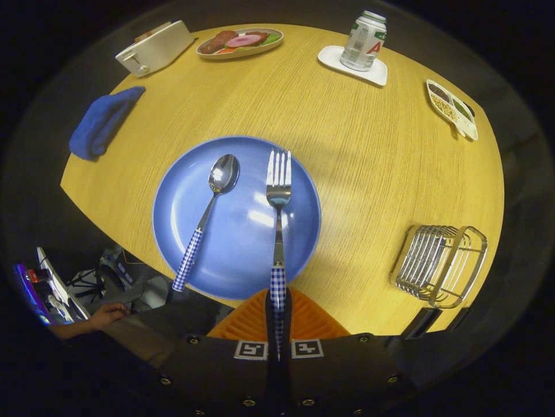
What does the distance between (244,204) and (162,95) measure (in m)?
0.32

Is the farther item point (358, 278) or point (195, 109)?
point (195, 109)

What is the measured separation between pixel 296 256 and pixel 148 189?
0.24 meters

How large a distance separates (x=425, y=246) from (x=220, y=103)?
37.5cm

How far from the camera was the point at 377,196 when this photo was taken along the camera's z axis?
0.23 metres

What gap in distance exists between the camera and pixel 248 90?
0.25 meters

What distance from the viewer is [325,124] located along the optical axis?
24.3 centimetres

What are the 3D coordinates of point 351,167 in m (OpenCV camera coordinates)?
(0.099, -0.064, 0.236)

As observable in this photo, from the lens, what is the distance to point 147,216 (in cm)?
23.8

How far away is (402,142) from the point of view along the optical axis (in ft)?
0.78

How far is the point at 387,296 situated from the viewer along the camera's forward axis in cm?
21.1

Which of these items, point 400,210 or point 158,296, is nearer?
point 400,210

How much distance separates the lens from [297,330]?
7.9cm

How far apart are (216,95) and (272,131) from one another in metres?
0.14

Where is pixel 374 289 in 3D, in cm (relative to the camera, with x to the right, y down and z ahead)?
(13.4, 12.7, 21.4)

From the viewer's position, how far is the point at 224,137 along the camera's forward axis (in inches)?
8.23

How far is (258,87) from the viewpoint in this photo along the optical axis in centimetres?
25.1

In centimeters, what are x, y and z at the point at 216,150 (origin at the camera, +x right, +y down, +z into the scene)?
(-7.8, -8.6, 22.3)

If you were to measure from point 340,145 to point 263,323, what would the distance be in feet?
0.82

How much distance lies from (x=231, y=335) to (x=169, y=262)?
0.559 feet
